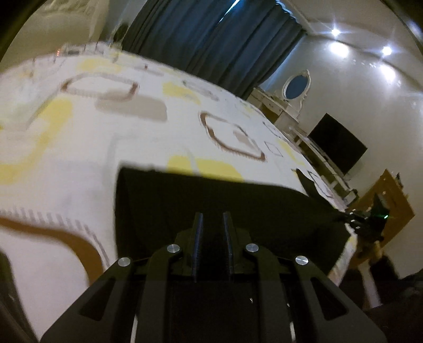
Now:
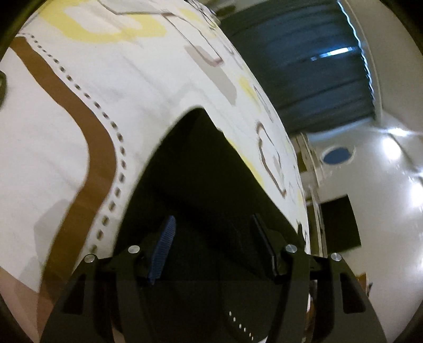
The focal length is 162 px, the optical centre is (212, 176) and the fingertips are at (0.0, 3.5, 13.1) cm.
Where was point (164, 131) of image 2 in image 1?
[112, 200]
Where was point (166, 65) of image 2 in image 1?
[87, 139]
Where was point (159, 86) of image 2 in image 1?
[91, 164]
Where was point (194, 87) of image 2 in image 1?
[120, 136]
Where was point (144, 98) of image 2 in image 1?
[86, 185]
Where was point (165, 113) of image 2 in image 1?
[106, 183]
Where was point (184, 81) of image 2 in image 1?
[108, 139]
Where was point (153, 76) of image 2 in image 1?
[83, 159]
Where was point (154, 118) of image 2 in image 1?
[101, 196]
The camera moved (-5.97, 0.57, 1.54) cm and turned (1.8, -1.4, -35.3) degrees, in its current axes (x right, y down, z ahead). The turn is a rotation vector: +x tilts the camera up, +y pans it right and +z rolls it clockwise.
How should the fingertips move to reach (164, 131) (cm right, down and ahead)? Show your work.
In image 1: (112, 200)
Lens distortion: too large to triangulate
Depth ≈ 15.2 cm
Right of the camera ≈ -4.8 cm
Down from the camera ≈ -4.4 cm
From the fingertips = (right, down, depth) − fingertips = (-4.8, -4.4, 15.2) − (0.0, 3.5, 13.1) = (-4.8, -7.9, 2.1) cm
If I closed now, would that point be between the fingertips? no
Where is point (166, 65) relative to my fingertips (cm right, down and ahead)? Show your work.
In image 1: (87, 139)
Lens distortion: too large to triangulate
Depth ≈ 18.8 cm
Right of the camera ≈ -6.8 cm
Down from the camera ≈ -16.2 cm
From the fingertips = (right, down, depth) − fingertips = (-6.8, -16.2, 18.8) − (0.0, 3.5, 13.1) = (-6.8, -19.7, 5.7) cm
If I closed now, would that point be between the fingertips? no
